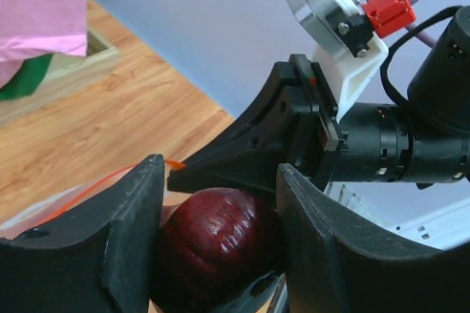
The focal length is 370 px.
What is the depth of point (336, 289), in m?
0.068
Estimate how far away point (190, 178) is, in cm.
26.7
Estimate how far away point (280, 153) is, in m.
0.237
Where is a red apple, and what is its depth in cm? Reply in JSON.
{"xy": [218, 264], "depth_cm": 10.7}
